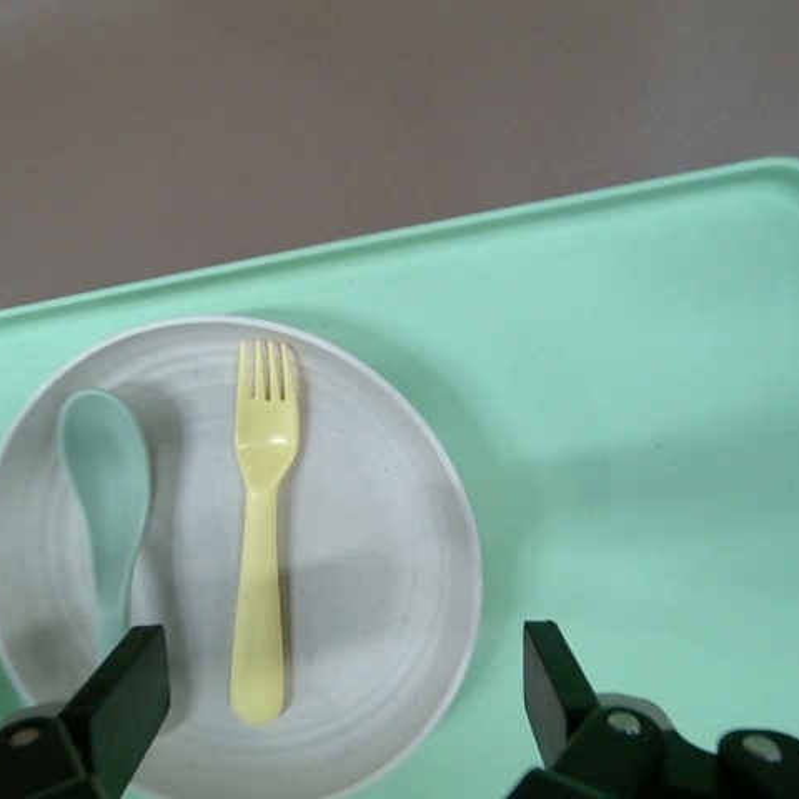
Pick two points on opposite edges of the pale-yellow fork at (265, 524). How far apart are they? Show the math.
Actual span ≈ 16.3 cm
Edge pixels: (262, 725), (269, 342)
Span in the image = √((269 − 262)² + (725 − 342)²) = 383 px
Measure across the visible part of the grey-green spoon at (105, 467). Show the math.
Actual span ≈ 9.0 cm
Edge pixels: (92, 391), (130, 602)
Span in the image = √((130 − 92)² + (602 − 391)²) = 214 px
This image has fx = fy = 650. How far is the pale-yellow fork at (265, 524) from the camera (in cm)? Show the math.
Distance = focal length × actual span / span in the image = 650 × 16.3 / 383 = 27.7 cm
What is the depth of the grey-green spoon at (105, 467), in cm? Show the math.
Distance = focal length × actual span / span in the image = 650 × 9.0 / 214 = 27.3 cm
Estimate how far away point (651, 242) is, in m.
0.24
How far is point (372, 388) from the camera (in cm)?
24.8
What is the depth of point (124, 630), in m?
0.27
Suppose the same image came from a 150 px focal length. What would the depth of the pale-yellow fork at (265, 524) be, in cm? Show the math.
Distance = focal length × actual span / span in the image = 150 × 16.3 / 383 = 6.4 cm
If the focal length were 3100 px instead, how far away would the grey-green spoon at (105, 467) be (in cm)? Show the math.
Distance = focal length × actual span / span in the image = 3100 × 9.0 / 214 = 130.4 cm
